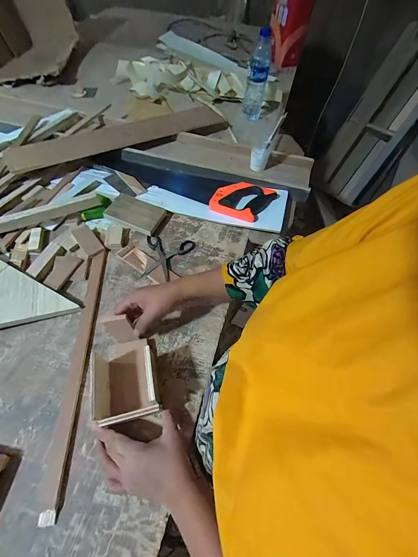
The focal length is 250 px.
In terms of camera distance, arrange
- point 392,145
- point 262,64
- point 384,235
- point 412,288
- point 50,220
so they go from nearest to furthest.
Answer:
1. point 412,288
2. point 384,235
3. point 50,220
4. point 262,64
5. point 392,145

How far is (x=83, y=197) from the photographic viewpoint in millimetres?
584

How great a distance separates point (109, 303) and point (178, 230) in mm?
241

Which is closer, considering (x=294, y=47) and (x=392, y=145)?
(x=294, y=47)

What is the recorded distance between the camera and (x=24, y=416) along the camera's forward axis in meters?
0.395

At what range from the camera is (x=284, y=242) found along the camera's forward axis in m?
0.404

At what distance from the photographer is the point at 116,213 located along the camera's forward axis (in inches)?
23.78

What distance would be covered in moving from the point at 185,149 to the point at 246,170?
0.200 metres

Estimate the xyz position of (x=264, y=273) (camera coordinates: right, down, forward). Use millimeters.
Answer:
(89, -9, 394)

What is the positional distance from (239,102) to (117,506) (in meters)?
1.208

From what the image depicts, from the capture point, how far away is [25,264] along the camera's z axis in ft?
1.792

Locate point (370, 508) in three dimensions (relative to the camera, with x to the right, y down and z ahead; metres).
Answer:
(0.092, 0.131, 0.137)

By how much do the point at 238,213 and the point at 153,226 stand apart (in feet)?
0.693

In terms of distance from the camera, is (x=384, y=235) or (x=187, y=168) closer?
(x=384, y=235)

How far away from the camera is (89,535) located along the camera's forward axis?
0.327m

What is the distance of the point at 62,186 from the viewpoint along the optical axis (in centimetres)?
67.7

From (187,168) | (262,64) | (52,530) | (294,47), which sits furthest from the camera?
(294,47)

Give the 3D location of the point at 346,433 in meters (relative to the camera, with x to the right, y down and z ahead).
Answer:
(0.092, 0.104, 0.163)

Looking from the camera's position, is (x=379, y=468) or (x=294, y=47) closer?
(x=379, y=468)

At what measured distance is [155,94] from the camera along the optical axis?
948 millimetres

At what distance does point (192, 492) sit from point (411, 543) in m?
0.260

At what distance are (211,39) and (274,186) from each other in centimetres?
127.9

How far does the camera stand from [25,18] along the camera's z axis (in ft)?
3.673
